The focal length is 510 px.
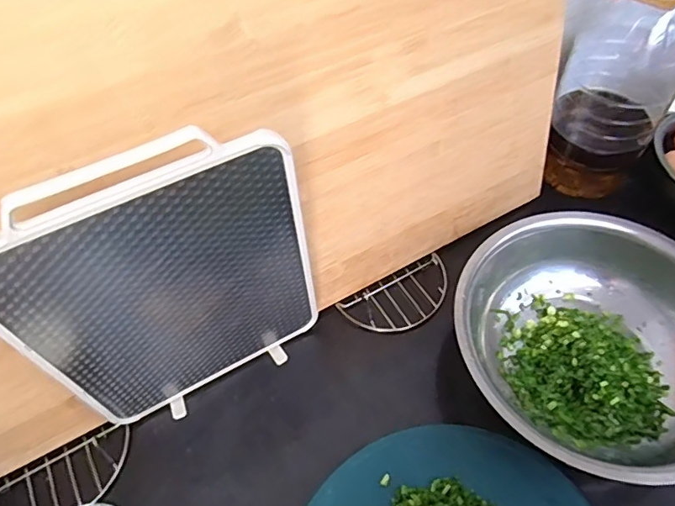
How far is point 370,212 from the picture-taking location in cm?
67.8

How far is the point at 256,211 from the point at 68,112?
0.177 m

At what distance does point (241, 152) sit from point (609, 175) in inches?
24.64

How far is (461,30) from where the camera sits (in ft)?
1.946

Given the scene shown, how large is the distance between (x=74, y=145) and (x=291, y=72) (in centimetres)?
20.6

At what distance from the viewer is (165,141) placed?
394 millimetres

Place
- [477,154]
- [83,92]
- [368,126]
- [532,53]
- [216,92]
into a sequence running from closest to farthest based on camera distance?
1. [83,92]
2. [216,92]
3. [368,126]
4. [532,53]
5. [477,154]

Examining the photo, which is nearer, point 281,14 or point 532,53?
point 281,14

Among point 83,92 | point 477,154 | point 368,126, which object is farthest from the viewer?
point 477,154

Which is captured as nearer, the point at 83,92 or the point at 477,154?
the point at 83,92

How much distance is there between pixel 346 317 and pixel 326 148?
0.261 m

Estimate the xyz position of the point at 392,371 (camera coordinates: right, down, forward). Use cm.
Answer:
(7.4, 15.8, 67.8)

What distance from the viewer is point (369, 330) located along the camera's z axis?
0.710m

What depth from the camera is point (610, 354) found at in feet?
2.139

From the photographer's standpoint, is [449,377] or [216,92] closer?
[216,92]

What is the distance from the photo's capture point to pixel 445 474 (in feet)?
1.932

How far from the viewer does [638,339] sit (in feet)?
2.241

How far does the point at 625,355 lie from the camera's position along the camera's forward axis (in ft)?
2.180

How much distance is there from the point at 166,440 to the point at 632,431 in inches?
22.41

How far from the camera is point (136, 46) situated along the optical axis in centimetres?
42.8

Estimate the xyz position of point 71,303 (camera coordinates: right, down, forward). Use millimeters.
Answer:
(-237, 45, 458)

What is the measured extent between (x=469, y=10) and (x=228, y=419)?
0.578 metres

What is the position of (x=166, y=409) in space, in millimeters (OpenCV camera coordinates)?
(-221, 203, 661)
